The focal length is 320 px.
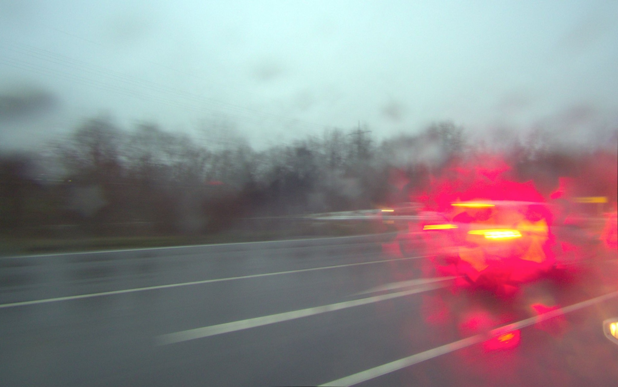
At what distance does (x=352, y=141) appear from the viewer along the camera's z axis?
163 ft

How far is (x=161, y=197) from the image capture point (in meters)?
16.5

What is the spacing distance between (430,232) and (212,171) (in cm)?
1965

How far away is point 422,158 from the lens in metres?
60.1

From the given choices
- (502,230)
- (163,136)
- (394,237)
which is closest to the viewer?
(502,230)

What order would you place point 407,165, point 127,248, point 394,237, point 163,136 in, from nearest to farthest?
point 127,248
point 394,237
point 163,136
point 407,165

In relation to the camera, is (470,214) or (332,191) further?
(332,191)

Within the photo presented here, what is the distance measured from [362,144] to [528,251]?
44640mm

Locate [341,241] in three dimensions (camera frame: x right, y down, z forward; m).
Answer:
(0.91, 1.30, 9.52)

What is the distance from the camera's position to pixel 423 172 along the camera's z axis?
59886 mm

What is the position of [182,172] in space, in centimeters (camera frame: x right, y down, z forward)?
(-925, -162, 2277)

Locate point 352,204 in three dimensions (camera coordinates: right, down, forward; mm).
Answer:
(6183, 1305, 47798)

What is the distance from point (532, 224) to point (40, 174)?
831 inches

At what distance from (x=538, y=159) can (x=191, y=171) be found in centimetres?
4284

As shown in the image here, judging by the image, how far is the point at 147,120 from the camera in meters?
21.9

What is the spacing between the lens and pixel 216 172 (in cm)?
2334

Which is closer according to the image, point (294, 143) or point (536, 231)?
point (536, 231)

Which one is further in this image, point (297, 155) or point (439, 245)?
point (297, 155)

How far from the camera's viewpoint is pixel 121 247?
313 inches

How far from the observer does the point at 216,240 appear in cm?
963

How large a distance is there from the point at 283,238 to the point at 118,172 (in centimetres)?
910

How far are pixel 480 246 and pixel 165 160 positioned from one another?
65.1 feet

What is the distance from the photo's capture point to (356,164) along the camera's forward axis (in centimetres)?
4944
